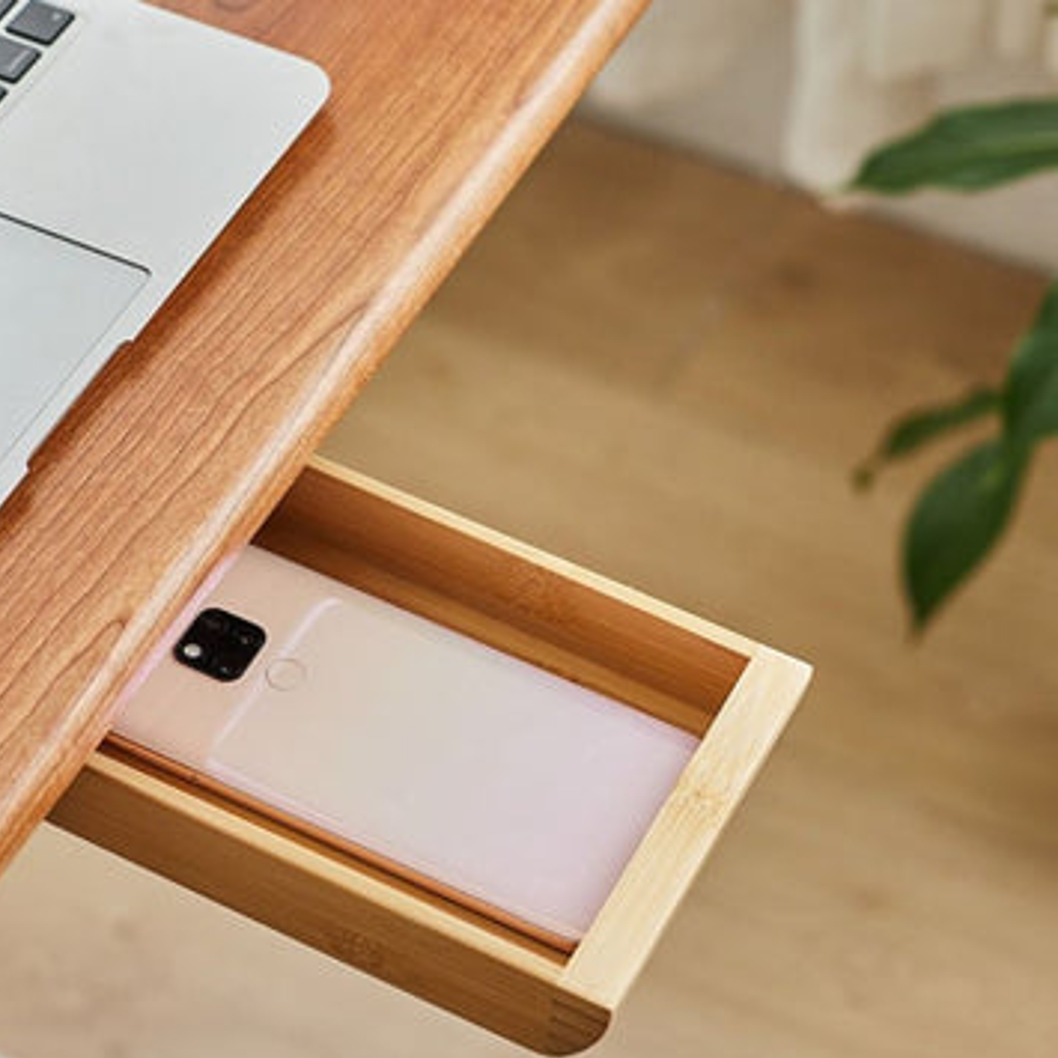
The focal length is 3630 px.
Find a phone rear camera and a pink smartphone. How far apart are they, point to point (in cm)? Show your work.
Phone rear camera: at (219, 645), depth ~ 126.8 cm
Pink smartphone: at (403, 743), depth ~ 124.7 cm
Difference across the image ~ 7.3 cm
Depth difference = 126.8 - 124.7 = 2.1 cm
Straight-line distance = sqrt(difference across the image**2 + depth difference**2) = sqrt(7.3**2 + 2.1**2) = 7.6 cm
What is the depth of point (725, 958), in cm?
178.4
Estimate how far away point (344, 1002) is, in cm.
177.2
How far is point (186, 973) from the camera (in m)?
1.783
